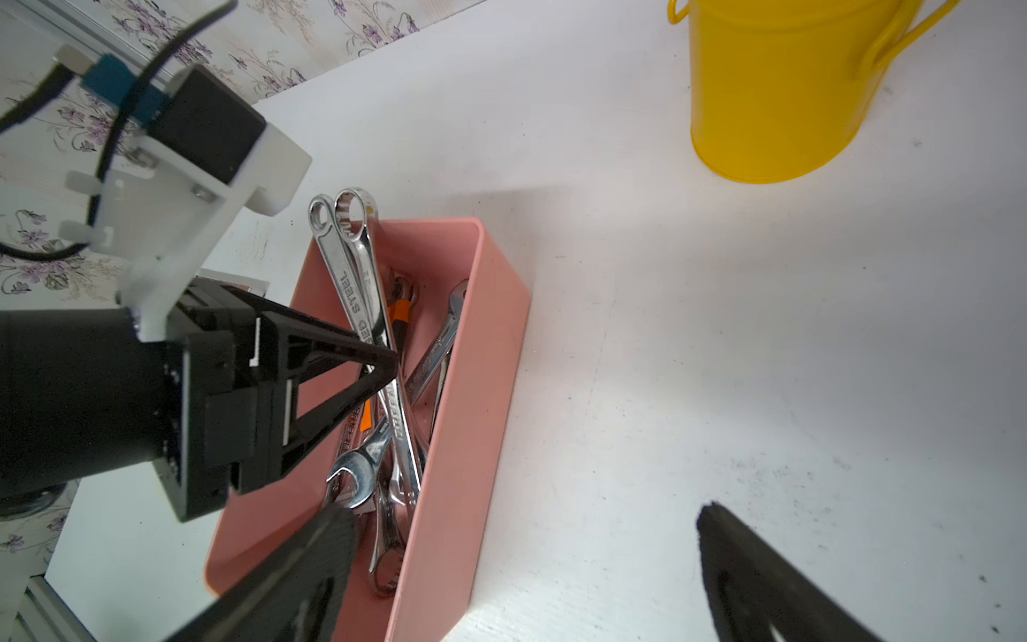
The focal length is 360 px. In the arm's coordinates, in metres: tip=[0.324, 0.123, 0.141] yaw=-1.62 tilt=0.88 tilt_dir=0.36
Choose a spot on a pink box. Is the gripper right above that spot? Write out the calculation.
Pink box: at (444, 250)
Spot straight below the gripper: (615, 484)
Gap right in the picture ≈ -0.098 m
Gap up in the picture ≈ 0.141 m
Picture right, in the arm's axes = (cos(yaw), sin(yaw)) = (cos(-1.62), sin(-1.62)) = (-0.049, -0.999)
Picture up, in the arm's axes = (-sin(yaw), cos(yaw)) = (0.999, -0.049)
Move = gap right · picture right + gap up · picture up = -0.098 · (-0.049, -0.999) + 0.141 · (0.999, -0.049) = (0.146, 0.091) m
New position = tip + move = (0.324, 0.123) + (0.146, 0.091) = (0.470, 0.214) m
Distance to move = √(0.146² + 0.091²) = 0.172 m
Lined up (within 0.02 m)? 0.172 ≥ 0.02, so no
